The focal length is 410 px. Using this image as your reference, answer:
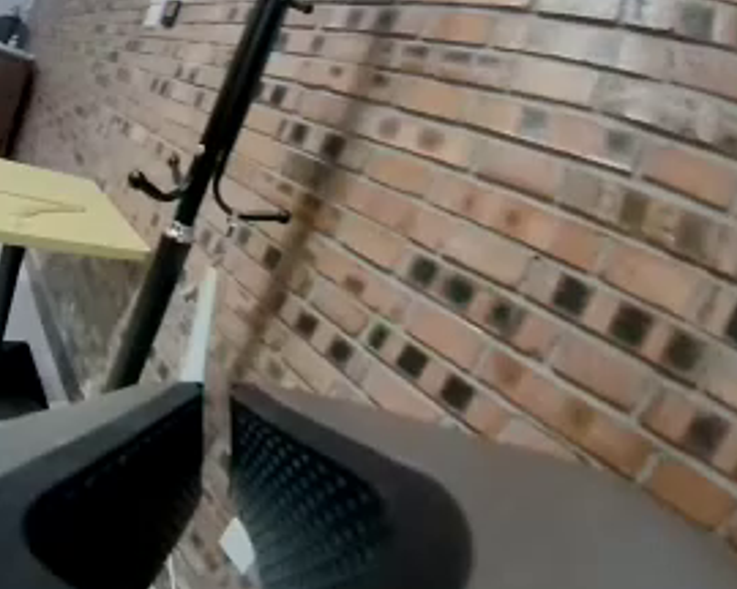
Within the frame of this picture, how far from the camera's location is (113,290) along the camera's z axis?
45.67 inches

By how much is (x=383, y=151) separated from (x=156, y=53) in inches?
36.78

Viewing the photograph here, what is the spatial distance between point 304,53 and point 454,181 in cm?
41.9

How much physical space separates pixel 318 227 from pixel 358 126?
192 mm

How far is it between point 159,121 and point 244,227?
0.52 metres

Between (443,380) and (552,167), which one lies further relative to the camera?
(443,380)

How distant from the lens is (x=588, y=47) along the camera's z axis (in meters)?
0.51

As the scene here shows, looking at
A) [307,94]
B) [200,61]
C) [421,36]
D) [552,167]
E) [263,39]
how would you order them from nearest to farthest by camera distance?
1. [263,39]
2. [552,167]
3. [421,36]
4. [307,94]
5. [200,61]

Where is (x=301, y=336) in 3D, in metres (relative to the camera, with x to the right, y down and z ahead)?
(-0.116, 0.077, 0.763)

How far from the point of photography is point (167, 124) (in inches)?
39.36

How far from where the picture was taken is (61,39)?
1.66 m

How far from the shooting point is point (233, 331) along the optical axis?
2.810 ft

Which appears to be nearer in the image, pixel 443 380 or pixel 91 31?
pixel 443 380

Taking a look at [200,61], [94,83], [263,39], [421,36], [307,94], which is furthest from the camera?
[94,83]

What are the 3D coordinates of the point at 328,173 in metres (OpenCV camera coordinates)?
(-0.064, -0.213, 0.729)

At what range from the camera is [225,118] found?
1.594ft

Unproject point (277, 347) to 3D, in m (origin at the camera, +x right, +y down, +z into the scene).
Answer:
(-0.166, 0.104, 0.794)

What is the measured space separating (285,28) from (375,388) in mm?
736

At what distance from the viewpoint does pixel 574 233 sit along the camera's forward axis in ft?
1.78

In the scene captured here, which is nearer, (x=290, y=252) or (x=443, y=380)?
(x=443, y=380)

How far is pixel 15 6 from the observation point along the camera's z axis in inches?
91.42

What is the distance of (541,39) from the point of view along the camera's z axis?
21.13 inches

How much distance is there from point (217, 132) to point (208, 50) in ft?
2.07
